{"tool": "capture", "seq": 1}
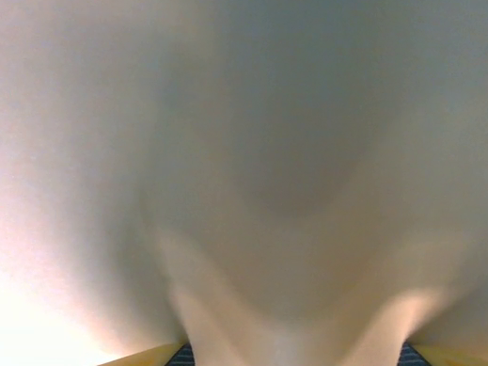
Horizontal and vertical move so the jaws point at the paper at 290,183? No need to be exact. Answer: left: 0 cm, up: 5 cm
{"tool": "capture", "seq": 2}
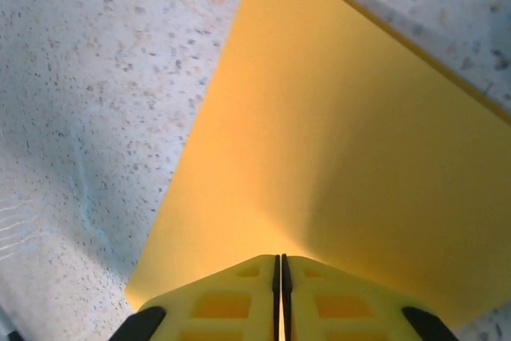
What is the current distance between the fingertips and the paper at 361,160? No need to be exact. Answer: 4 cm
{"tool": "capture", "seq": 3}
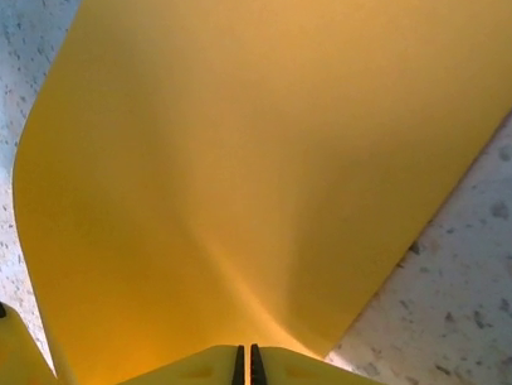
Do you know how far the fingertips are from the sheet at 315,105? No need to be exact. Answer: 5 cm
